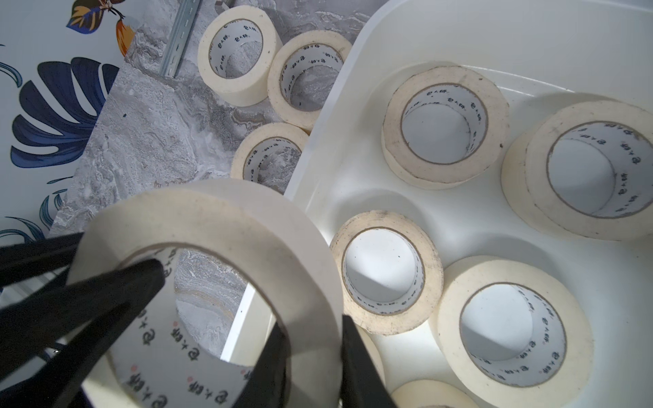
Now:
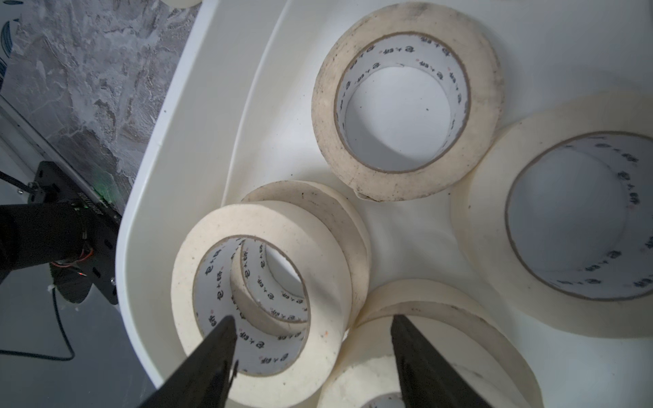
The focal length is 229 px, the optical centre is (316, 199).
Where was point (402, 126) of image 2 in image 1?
[385, 269]
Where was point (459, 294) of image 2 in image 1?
[449, 391]
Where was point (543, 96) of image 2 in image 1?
[465, 245]
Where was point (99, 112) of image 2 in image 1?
hidden
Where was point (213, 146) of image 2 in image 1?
[262, 312]
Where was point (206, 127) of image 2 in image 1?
[259, 304]
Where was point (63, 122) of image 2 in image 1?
hidden
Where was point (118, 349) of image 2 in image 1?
out of view
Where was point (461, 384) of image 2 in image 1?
on the gripper
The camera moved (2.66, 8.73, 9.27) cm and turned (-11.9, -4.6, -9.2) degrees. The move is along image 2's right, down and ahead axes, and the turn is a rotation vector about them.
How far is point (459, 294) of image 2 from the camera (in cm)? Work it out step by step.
In image 1: (449, 391)
Lens distortion: small, but non-square pixels can throw off triangulation
Depth ~ 15.5 cm
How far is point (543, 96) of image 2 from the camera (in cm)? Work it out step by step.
In image 1: (465, 245)
Lens distortion: small, but non-square pixels can throw off triangulation
Depth ~ 15.2 cm
